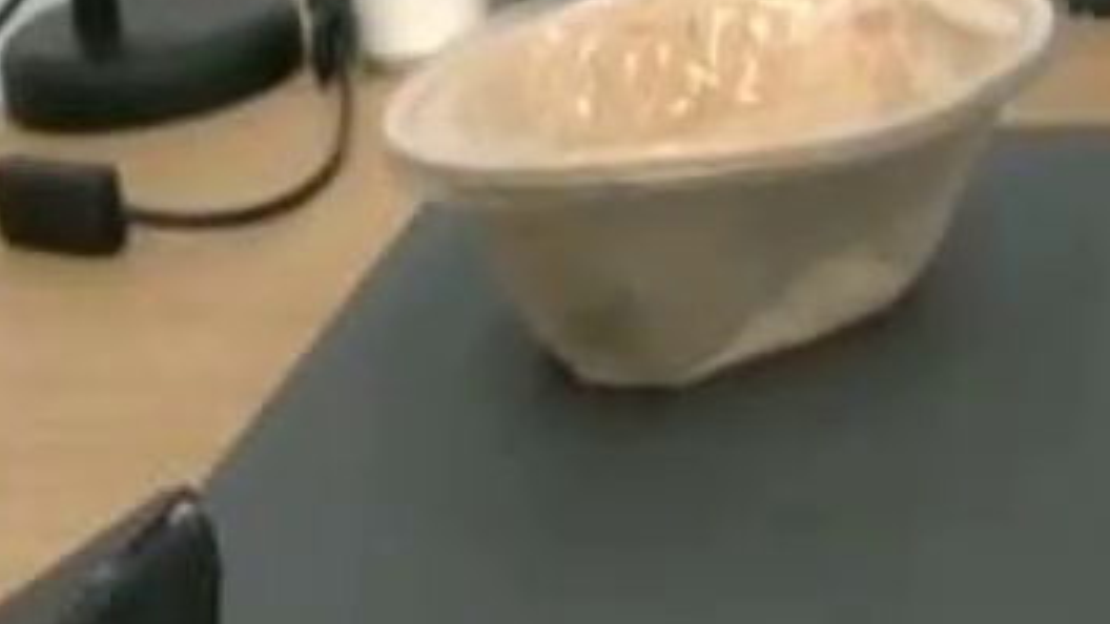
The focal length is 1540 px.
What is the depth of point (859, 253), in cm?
42.5
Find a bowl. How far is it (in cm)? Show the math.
Pixel: (783, 181)
Edges: (485, 235), (1050, 35)
Apparent size = sqrt((1050 - 485)^2 + (235 - 35)^2) = 599 px
Real size ≈ 16.1 cm
Distance from the camera = focal length * real size / apparent size = 1540 * 16.1 / 599 = 41.4 cm
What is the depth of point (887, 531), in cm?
35.5
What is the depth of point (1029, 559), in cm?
34.2
